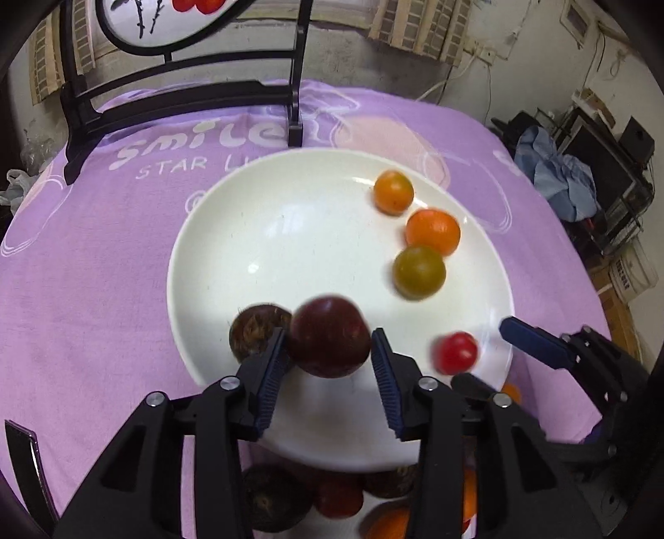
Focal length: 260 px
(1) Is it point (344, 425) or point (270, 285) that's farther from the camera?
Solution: point (270, 285)
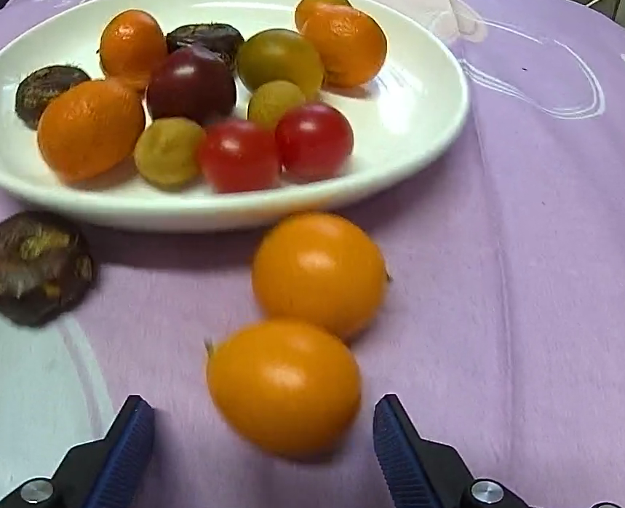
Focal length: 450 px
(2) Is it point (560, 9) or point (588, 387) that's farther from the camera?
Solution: point (560, 9)
